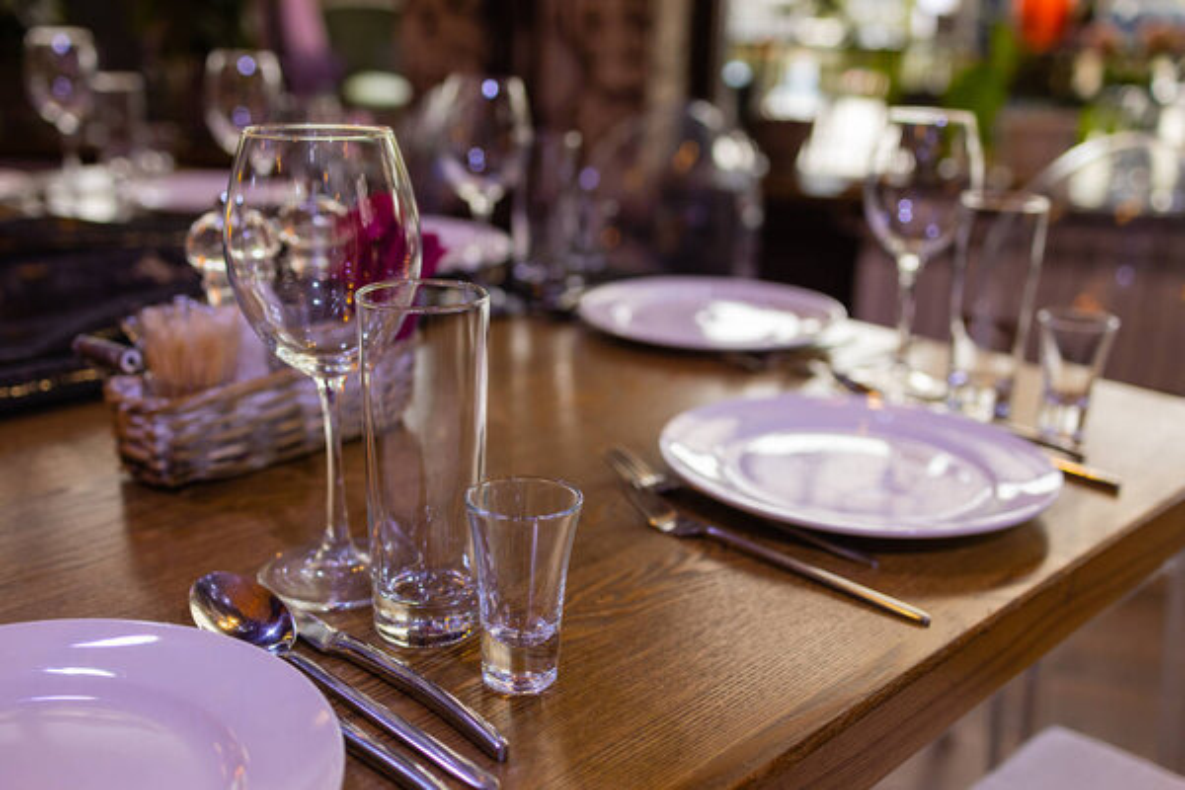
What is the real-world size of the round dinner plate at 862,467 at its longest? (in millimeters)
235
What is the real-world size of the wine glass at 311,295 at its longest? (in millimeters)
229
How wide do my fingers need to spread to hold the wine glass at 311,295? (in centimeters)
8.7
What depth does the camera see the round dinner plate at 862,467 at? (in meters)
1.015
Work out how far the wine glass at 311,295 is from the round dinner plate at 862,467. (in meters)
0.367
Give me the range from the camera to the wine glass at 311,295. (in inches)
32.1
